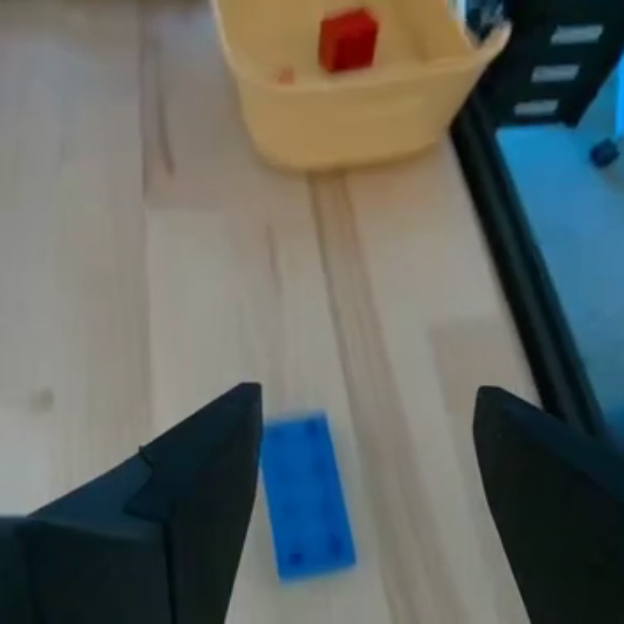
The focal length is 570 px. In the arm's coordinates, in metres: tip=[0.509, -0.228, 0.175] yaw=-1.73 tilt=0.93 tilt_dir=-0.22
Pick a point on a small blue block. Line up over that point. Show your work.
Small blue block: pixel (309, 517)
Spot straight below the gripper: (308, 553)
Gap right in the picture ≈ 0.000 m
Gap up in the picture ≈ 0.013 m
Picture right, in the arm's axes = (cos(yaw), sin(yaw)) = (cos(-1.73), sin(-1.73)) = (-0.159, -0.987)
Picture up, in the arm's axes = (-sin(yaw), cos(yaw)) = (0.987, -0.159)
Move = gap right × picture right + gap up × picture up = 0.000 × (-0.159, -0.987) + 0.013 × (0.987, -0.159) = (0.013, -0.002) m
Target = tip + move = (0.509, -0.228) + (0.013, -0.002) = (0.522, -0.230) m
Distance to move = √(0.013² + (-0.002)²) = 0.013 m
Lined up before moving (within 0.02 m)? 0.013 < 0.02, so yes
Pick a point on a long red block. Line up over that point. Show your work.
Long red block: pixel (347, 35)
Spot straight below the gripper: (308, 553)
Gap right in the picture ≈ 0.019 m
Gap up in the picture ≈ 0.293 m
Picture right, in the arm's axes = (cos(yaw), sin(yaw)) = (cos(-1.73), sin(-1.73)) = (-0.159, -0.987)
Picture up, in the arm's axes = (-sin(yaw), cos(yaw)) = (0.987, -0.159)
Move = gap right × picture right + gap up × picture up = 0.019 × (-0.159, -0.987) + 0.293 × (0.987, -0.159) = (0.286, -0.065) m
Target = tip + move = (0.509, -0.228) + (0.286, -0.065) = (0.795, -0.293) m
Distance to move = √(0.286² + (-0.065)²) = 0.293 m
Lined up before moving (within 0.02 m)? 0.293 ≥ 0.02, so no
